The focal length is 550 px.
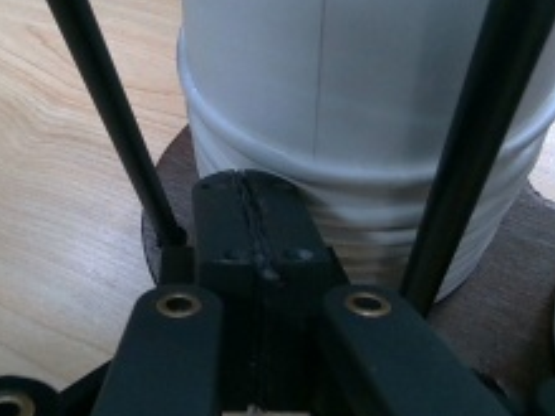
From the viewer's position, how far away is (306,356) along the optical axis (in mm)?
77

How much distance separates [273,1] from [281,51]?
0.50 inches

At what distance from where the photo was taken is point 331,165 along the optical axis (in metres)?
0.084

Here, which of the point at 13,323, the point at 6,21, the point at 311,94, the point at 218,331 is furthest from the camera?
the point at 6,21

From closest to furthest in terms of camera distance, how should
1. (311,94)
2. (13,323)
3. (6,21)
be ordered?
(311,94) → (13,323) → (6,21)

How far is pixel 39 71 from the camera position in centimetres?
21.3

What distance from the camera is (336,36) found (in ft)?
0.260

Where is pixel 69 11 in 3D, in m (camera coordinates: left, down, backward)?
(0.034, -0.032, -0.085)

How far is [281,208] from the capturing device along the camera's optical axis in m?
0.086

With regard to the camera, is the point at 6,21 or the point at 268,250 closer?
the point at 268,250

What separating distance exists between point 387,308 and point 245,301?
0.73 inches

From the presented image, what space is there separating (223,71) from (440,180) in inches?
1.39

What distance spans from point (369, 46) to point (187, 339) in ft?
0.137

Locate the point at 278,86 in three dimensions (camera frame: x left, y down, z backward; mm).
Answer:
(0, -17, -78)

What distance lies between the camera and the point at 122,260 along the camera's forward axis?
0.163m

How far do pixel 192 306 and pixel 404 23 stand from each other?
4.2 centimetres

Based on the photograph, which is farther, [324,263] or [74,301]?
[74,301]

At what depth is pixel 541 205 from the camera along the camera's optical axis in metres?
0.158

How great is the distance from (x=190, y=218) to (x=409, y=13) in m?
0.107

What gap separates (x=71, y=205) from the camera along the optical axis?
175 mm

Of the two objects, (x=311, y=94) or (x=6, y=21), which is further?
(x=6, y=21)

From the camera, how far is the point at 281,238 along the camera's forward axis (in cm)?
8.0

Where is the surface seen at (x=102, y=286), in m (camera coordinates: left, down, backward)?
(0.052, 0.023, -0.158)
